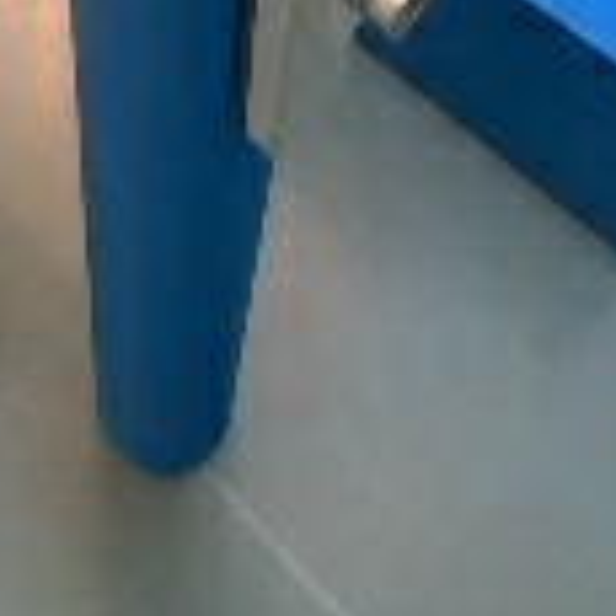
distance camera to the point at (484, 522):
0.247m
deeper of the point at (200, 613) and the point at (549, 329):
The point at (549, 329)
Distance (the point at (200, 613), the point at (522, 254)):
0.133m
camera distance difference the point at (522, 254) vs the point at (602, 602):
0.037m
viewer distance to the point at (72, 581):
0.219m
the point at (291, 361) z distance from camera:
0.254m
